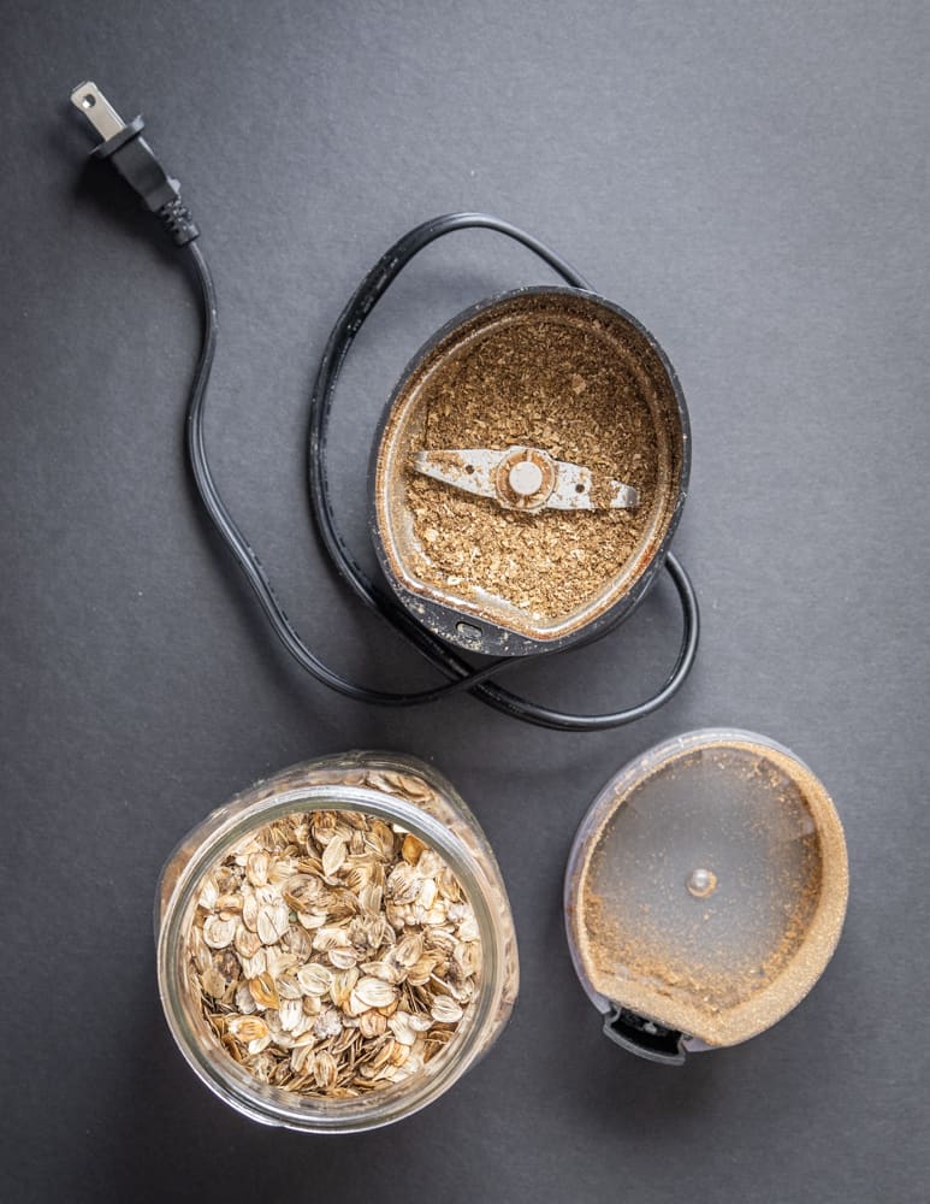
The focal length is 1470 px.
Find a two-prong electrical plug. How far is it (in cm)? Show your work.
Pixel: (136, 161)
Endpoints: (80, 86), (193, 240)
Apparent size = √((193 - 80)² + (240 - 86)²) = 191 px
True size ≈ 5.4 cm
Depth = focal length · true size / apparent size = 1470 · 5.4 / 191 = 41.6 cm
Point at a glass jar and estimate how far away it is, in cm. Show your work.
Pixel: (404, 810)
Endpoints: (264, 1121), (408, 760)
Apparent size = √((408 - 264)² + (1121 - 760)²) = 389 px
True size ≈ 10.2 cm
Depth = focal length · true size / apparent size = 1470 · 10.2 / 389 = 38.5 cm
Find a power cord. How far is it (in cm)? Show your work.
Pixel: (321, 405)
Endpoints: (90, 87), (552, 727)
Apparent size = √((552 - 90)² + (727 - 87)²) = 789 px
True size ≈ 22.7 cm
Depth = focal length · true size / apparent size = 1470 · 22.7 / 789 = 42.3 cm
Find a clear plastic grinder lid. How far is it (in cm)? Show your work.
Pixel: (705, 891)
Endpoints: (647, 1055), (760, 737)
Apparent size = √((760 - 647)² + (1055 - 737)²) = 337 px
True size ≈ 9.9 cm
Depth = focal length · true size / apparent size = 1470 · 9.9 / 337 = 43.2 cm
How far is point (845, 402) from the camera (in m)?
0.436
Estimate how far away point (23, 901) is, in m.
0.443
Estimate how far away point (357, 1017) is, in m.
0.397
